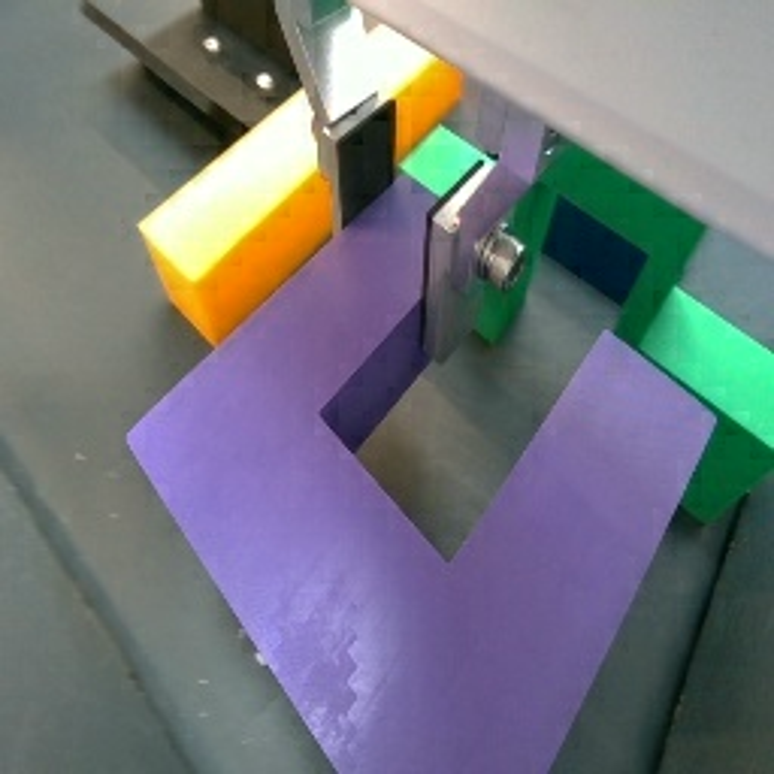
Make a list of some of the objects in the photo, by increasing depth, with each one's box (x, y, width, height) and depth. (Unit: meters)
1. green block: [523, 145, 181, 200]; 0.141 m
2. green block: [638, 287, 136, 233]; 0.161 m
3. yellow block: [139, 27, 324, 318]; 0.197 m

